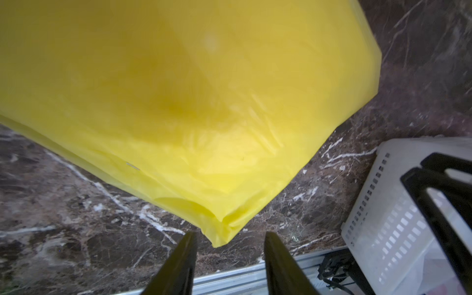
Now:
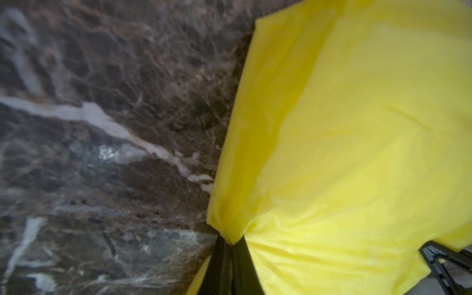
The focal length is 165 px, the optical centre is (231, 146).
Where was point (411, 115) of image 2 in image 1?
out of view
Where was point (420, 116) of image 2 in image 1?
out of view
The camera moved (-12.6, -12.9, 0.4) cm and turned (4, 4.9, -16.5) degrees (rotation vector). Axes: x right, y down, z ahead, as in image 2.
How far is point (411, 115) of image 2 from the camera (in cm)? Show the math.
Match in image 1: out of view, so can't triangulate
Depth by eye: about 8.7 cm
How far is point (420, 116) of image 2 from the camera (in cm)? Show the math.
Match in image 1: out of view, so can't triangulate
Depth by eye: about 8.9 cm
